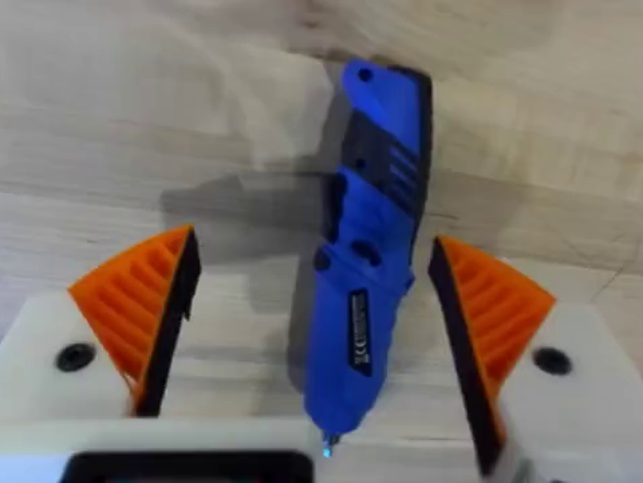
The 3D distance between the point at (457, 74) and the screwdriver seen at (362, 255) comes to 111 mm.
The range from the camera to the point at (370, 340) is 254 mm.
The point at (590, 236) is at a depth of 302 mm.
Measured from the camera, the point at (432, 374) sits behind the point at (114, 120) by 72 mm.
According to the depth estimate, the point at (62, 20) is 227 mm from the camera.
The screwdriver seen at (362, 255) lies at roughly 243 mm from the camera.
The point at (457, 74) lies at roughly 262 mm from the camera.
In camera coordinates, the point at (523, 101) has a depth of 271 mm.
